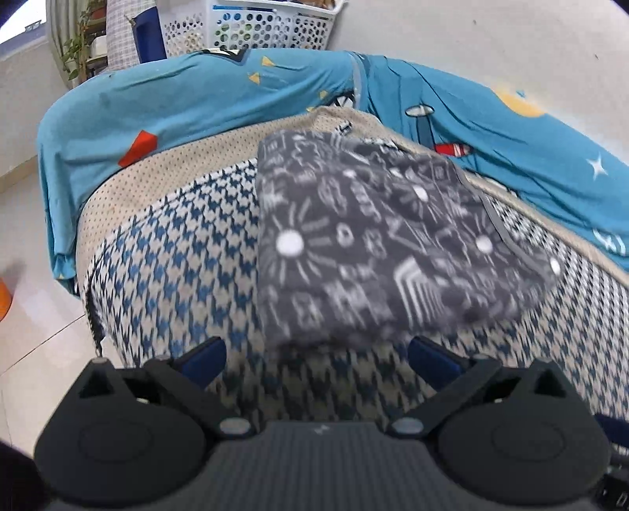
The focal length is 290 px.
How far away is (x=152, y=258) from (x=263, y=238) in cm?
13.2

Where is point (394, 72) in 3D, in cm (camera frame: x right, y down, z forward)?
(15.1, -40.2, 48.6)

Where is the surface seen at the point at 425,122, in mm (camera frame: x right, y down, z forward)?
(202, -283, 490)

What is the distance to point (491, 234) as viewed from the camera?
24.3 centimetres

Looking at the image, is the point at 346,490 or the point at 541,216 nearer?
the point at 346,490

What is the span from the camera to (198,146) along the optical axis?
0.358 meters

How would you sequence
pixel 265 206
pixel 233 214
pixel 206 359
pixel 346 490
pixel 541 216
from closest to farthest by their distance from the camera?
pixel 346 490, pixel 206 359, pixel 265 206, pixel 233 214, pixel 541 216

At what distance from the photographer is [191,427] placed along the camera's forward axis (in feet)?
0.179

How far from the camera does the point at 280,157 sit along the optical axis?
0.233 meters

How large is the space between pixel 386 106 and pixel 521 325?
0.489 metres

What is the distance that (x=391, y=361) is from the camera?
20.5 cm

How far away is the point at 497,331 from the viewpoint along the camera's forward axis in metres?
0.230

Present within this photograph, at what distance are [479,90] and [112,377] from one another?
2.033 feet

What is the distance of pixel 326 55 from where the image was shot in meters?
0.454

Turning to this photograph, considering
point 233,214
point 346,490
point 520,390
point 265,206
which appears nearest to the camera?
point 346,490

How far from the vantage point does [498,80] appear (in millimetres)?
419

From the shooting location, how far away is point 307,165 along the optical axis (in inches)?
8.82

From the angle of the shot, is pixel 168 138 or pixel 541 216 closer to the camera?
pixel 168 138

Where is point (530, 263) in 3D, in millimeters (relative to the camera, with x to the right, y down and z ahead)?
(187, -5, 211)

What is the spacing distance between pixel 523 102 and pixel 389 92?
273 mm

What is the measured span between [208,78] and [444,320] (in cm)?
40.0

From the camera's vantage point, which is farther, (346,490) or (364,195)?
(364,195)

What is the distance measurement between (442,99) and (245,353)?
0.539 m
